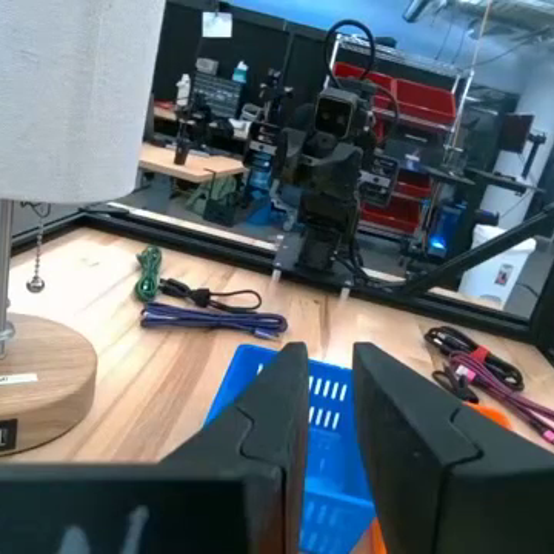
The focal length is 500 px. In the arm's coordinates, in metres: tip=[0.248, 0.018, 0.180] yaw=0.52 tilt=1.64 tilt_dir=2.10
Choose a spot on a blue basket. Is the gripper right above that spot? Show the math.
Blue basket: at (339, 510)
Where the gripper would land: below the picture
Gap right in the picture ≈ 0.055 m
Gap up in the picture ≈ 0.126 m
Picture right, in the arm's axes = (cos(yaw), sin(yaw)) = (cos(0.52), sin(0.52)) = (0.868, 0.497)
Picture up, in the arm's axes = (-sin(yaw), cos(yaw)) = (-0.497, 0.868)
Move = gap right × picture right + gap up × picture up = 0.055 × (0.868, 0.497) + 0.126 × (-0.497, 0.868) = (-0.015, 0.137) m
New position = tip + move = (0.248, 0.018) + (-0.015, 0.137) = (0.233, 0.155) m
Length of the move = √((-0.015)² + 0.137²) = 0.138 m
Lined up (within 0.02 m)? 0.138 ≥ 0.02, so no
